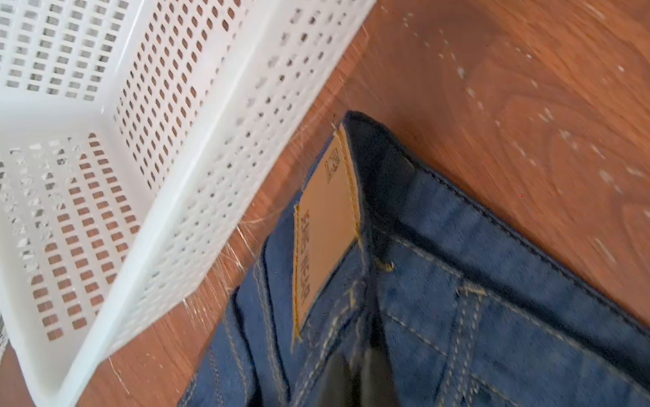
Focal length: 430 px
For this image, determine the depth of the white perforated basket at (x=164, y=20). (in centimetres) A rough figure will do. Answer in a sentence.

The image puts the white perforated basket at (x=164, y=20) at a depth of 34 centimeters.

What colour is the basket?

The basket is white.

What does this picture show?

A pair of blue jeans with a tan patch lies on a scuffed wooden surface beside a white plastic basket full of holes, with dark gripper tips at the bottom edge.

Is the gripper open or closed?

Closed, or nearly so

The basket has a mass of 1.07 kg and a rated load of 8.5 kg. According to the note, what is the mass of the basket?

1.07 kg

